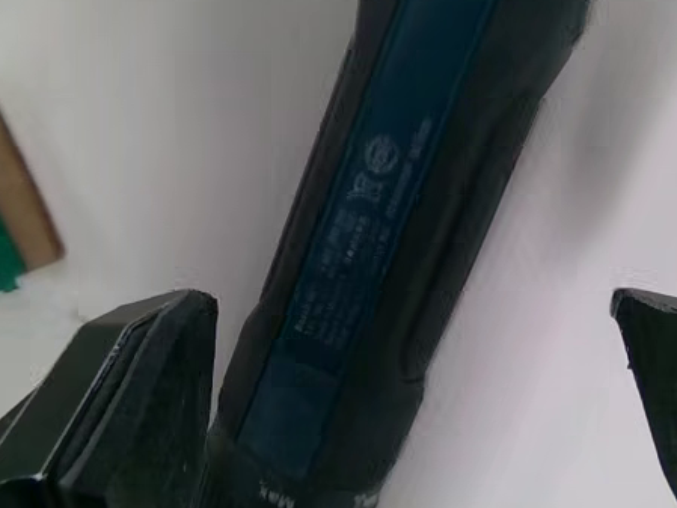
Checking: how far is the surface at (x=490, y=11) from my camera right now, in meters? 0.096 meters
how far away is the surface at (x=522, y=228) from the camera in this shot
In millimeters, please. 127 millimeters
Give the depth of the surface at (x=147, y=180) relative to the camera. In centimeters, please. 14.5 centimeters
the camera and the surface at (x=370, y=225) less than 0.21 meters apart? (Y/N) Y
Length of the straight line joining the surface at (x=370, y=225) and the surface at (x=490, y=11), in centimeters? 4.1 centimeters
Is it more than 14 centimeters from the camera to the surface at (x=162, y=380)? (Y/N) N
